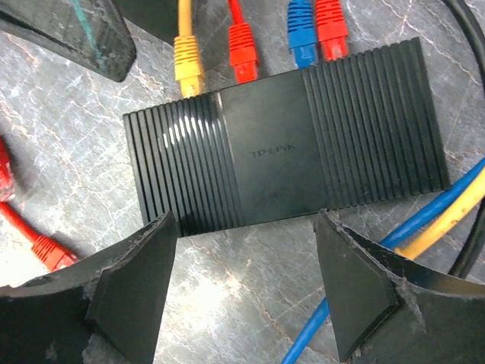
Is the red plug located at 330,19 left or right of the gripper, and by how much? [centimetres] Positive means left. -3.9
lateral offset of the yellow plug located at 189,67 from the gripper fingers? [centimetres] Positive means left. +2.8
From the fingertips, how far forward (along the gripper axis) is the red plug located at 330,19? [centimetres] 7.3
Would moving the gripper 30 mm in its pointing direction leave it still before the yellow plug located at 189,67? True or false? true
